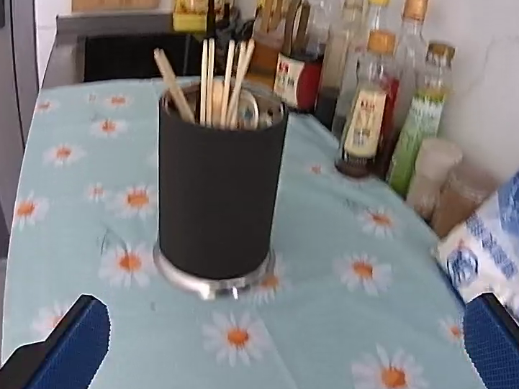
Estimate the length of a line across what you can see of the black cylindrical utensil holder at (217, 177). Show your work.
True size: about 9.8 cm
Opposite edges: (159, 184), (277, 185)
Apparent size = sqrt((277 - 159)^2 + (185 - 184)^2) = 118 px
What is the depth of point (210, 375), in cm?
31.5
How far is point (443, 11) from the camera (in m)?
0.545
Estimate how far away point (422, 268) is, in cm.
45.9
